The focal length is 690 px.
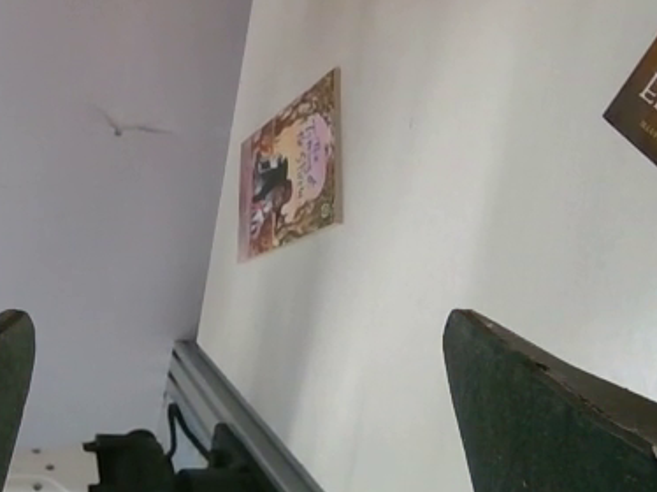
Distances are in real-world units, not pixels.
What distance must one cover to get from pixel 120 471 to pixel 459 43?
1.338 ft

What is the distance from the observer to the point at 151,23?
0.782 m

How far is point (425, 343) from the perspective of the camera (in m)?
0.426

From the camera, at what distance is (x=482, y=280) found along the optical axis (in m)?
0.388

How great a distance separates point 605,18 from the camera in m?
0.331

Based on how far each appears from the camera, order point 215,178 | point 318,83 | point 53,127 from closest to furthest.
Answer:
1. point 318,83
2. point 53,127
3. point 215,178

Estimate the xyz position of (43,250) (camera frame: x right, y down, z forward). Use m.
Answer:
(-0.337, 0.005, 0.783)

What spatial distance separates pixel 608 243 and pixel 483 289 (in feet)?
0.269

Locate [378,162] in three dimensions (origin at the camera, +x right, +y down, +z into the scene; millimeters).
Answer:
(34, -59, 493)

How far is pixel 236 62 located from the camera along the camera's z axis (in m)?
0.835

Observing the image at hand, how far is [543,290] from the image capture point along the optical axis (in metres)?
0.349

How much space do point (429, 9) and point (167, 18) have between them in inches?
17.04

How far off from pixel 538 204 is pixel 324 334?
22.9 cm

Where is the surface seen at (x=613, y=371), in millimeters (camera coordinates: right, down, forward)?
(122, 54, 310)

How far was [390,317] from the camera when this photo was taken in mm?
461

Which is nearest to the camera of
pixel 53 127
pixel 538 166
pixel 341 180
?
pixel 538 166

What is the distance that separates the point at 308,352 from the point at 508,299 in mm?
226

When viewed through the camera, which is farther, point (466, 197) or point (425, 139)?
point (425, 139)

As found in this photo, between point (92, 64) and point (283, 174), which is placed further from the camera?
point (92, 64)

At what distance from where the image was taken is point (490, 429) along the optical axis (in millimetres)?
125

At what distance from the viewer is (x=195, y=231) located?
86.2 cm

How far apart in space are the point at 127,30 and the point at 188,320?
368 mm

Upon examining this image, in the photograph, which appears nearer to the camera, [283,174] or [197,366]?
[283,174]
